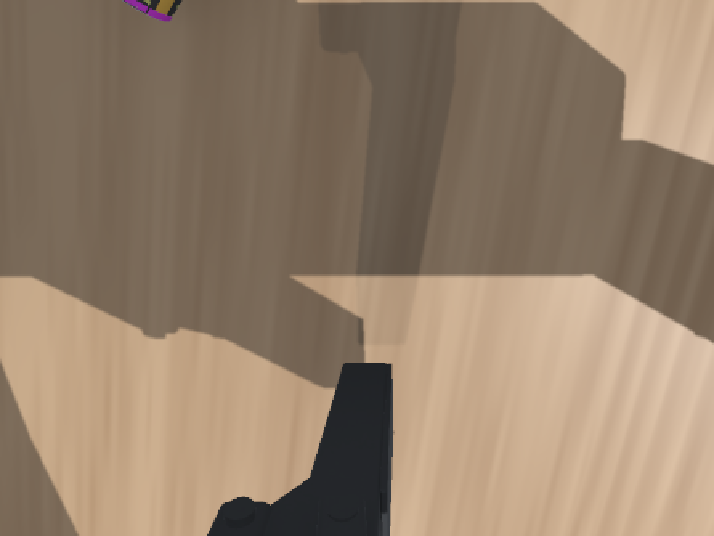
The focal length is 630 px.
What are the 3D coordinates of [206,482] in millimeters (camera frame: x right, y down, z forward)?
(-38, 54, 169)

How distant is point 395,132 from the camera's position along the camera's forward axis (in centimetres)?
13.4

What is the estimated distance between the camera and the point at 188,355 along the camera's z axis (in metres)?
0.157

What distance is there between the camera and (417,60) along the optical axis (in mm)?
128

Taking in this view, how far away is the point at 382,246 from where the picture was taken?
14.3cm

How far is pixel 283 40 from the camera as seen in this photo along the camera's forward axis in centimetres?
12.9

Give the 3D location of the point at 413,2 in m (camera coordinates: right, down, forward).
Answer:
(0.011, -0.054, 0.124)

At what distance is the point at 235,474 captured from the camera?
16.8cm

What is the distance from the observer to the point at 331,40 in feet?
0.420

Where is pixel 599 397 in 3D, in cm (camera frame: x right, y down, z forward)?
(5.9, 3.1, 15.2)

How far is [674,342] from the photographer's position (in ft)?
0.477

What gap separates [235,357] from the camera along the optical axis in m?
0.156
